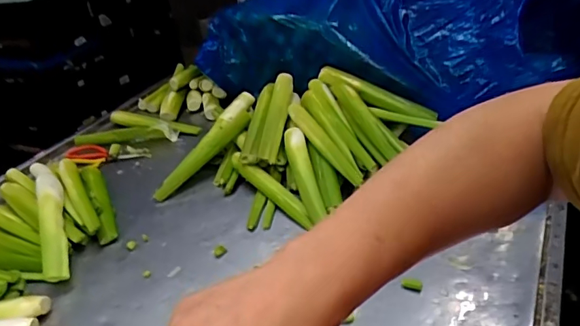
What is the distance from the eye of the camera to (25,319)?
69.1 cm

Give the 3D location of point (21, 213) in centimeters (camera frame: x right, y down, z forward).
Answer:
(-50.7, 9.4, 89.7)

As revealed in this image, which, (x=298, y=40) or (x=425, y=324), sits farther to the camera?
(x=298, y=40)

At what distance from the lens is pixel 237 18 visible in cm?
111.4

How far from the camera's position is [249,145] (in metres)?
0.997

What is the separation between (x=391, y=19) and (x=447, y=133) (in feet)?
2.467

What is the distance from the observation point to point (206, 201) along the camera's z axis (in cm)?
93.1

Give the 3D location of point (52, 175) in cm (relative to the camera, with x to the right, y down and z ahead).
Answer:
(-46.9, 2.5, 94.0)

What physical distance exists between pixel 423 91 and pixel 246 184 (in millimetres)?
411

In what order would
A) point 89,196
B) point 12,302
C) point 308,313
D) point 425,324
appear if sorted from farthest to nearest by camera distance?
1. point 89,196
2. point 12,302
3. point 425,324
4. point 308,313

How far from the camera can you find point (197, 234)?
0.849 m

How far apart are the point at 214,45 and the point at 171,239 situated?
1.684ft

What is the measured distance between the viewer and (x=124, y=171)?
1040 millimetres

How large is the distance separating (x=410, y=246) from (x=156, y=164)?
85.8 centimetres

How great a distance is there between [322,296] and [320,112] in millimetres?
689

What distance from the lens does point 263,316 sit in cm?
25.8

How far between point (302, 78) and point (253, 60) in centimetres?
13.2

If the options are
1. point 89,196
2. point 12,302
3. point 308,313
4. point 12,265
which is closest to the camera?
point 308,313

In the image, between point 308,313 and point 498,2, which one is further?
point 498,2

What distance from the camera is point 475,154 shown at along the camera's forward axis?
0.999ft

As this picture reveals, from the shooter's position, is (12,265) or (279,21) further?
(279,21)

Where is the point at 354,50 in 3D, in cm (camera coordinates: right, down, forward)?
(13.7, -23.9, 100.9)

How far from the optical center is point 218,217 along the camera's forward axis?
0.869 metres
